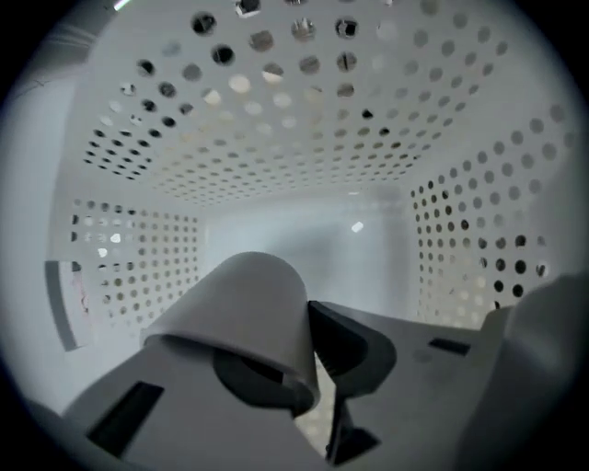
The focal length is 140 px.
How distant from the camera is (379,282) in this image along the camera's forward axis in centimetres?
18.2

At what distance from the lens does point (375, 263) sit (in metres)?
0.18

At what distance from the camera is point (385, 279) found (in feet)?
0.59

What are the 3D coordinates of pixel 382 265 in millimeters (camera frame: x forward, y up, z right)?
(181, -45, 126)

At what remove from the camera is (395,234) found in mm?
177

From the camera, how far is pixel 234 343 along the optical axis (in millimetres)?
61

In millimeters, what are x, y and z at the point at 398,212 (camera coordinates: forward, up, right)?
(175, 31, 149)

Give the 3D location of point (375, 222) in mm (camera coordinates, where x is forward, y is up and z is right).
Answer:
(182, 17, 114)

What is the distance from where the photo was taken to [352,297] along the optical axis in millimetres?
189

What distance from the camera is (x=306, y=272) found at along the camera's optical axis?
0.664 feet

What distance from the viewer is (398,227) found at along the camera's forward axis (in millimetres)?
175

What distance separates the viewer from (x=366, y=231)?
0.18 m
